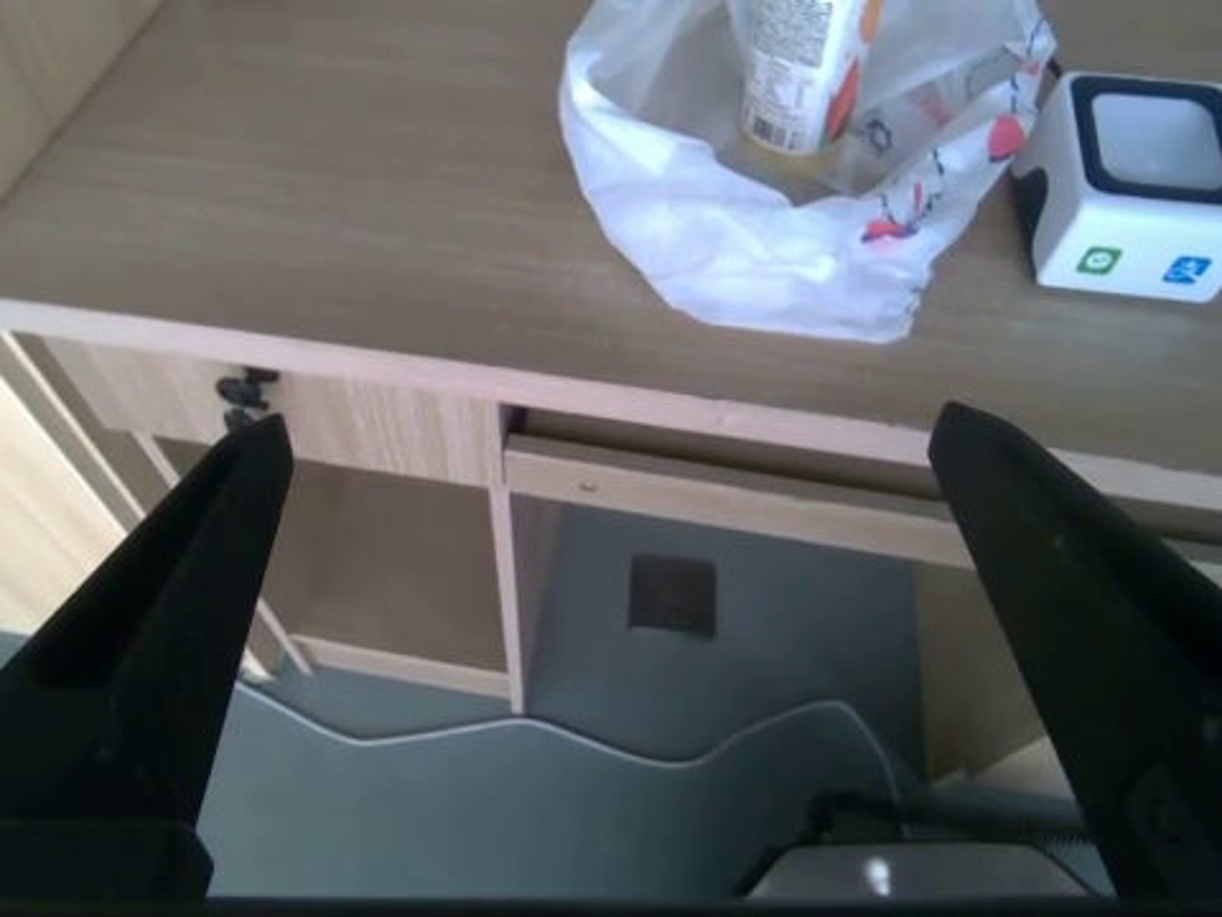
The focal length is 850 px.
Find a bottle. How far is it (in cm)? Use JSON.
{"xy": [798, 103], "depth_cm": 49.3}
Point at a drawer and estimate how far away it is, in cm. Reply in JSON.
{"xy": [380, 429], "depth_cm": 53.8}
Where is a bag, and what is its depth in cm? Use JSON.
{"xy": [765, 263], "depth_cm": 41.2}
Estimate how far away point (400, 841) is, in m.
0.983
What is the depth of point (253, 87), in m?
0.576
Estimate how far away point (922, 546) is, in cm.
53.7
